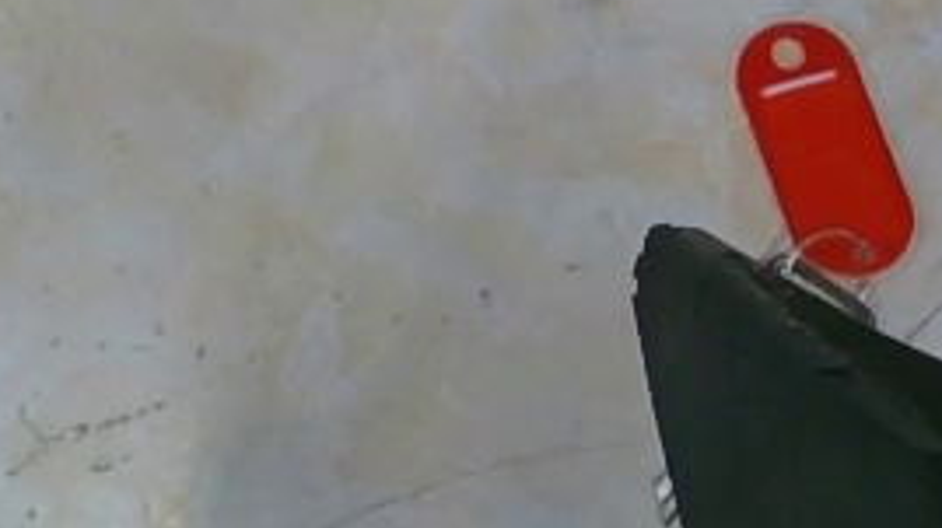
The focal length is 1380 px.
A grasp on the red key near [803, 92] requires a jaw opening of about 2.2 cm.
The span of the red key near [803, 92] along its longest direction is 4.8 cm.
